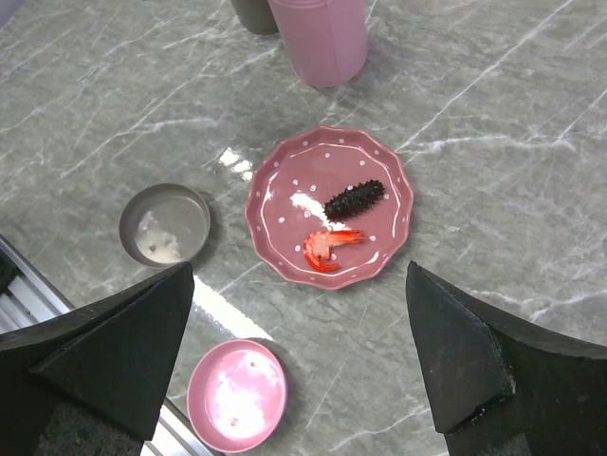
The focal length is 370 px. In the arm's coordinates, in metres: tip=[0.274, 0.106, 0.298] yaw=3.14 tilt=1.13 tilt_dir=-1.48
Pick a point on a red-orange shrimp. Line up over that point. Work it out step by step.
Red-orange shrimp: at (328, 247)
Going straight down, the gripper lands at: (358, 303)
Offset right in the image: about -0.031 m
Offset up in the image: about 0.064 m
Image right, in the arm's axes = (cos(yaw), sin(yaw)) = (cos(3.14), sin(3.14)) = (-1.000, 0.002)
Image up, in the arm's axes = (-sin(yaw), cos(yaw)) = (-0.002, -1.000)
Move = offset right * image right + offset up * image up = -0.031 * (-1.000, 0.002) + 0.064 * (-0.002, -1.000) = (0.031, -0.064) m
Target = tip + move = (0.274, 0.106) + (0.031, -0.064) = (0.305, 0.042) m
Distance to move = sqrt(0.031^2 + (-0.064)^2) = 0.071 m
Lined up before moving (within 0.02 m)? 0.071 >= 0.02, so no
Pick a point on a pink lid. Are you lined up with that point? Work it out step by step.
Pink lid: at (235, 394)
Going straight down, the gripper lands at: (358, 303)
Offset right in the image: about -0.139 m
Offset up in the image: about -0.100 m
Image right, in the arm's axes = (cos(yaw), sin(yaw)) = (cos(3.14), sin(3.14)) = (-1.000, 0.002)
Image up, in the arm's axes = (-sin(yaw), cos(yaw)) = (-0.002, -1.000)
Move = offset right * image right + offset up * image up = -0.139 * (-1.000, 0.002) + (-0.100) * (-0.002, -1.000) = (0.139, 0.100) m
Target = tip + move = (0.274, 0.106) + (0.139, 0.100) = (0.413, 0.206) m
Distance to move = sqrt(0.139^2 + 0.100^2) = 0.171 m
Lined up (within 0.02 m)? 0.171 >= 0.02, so no
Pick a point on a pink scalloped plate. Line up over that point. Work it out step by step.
Pink scalloped plate: at (274, 211)
Going straight down, the gripper lands at: (358, 303)
Offset right in the image: about -0.097 m
Offset up in the image: about 0.111 m
Image right, in the arm's axes = (cos(yaw), sin(yaw)) = (cos(3.14), sin(3.14)) = (-1.000, 0.002)
Image up, in the arm's axes = (-sin(yaw), cos(yaw)) = (-0.002, -1.000)
Move = offset right * image right + offset up * image up = -0.097 * (-1.000, 0.002) + 0.111 * (-0.002, -1.000) = (0.097, -0.111) m
Target = tip + move = (0.274, 0.106) + (0.097, -0.111) = (0.371, -0.005) m
Distance to move = sqrt(0.097^2 + (-0.111)^2) = 0.147 m
Lined up before moving (within 0.02 m)? 0.147 >= 0.02, so no
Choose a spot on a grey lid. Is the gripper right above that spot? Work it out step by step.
Grey lid: at (164, 223)
Going straight down, the gripper lands at: (358, 303)
Offset right in the image: about -0.246 m
Offset up in the image: about 0.103 m
Image right, in the arm's axes = (cos(yaw), sin(yaw)) = (cos(3.14), sin(3.14)) = (-1.000, 0.002)
Image up, in the arm's axes = (-sin(yaw), cos(yaw)) = (-0.002, -1.000)
Move = offset right * image right + offset up * image up = -0.246 * (-1.000, 0.002) + 0.103 * (-0.002, -1.000) = (0.246, -0.103) m
Target = tip + move = (0.274, 0.106) + (0.246, -0.103) = (0.520, 0.003) m
Distance to move = sqrt(0.246^2 + (-0.103)^2) = 0.267 m
Lined up (within 0.02 m)? 0.267 >= 0.02, so no
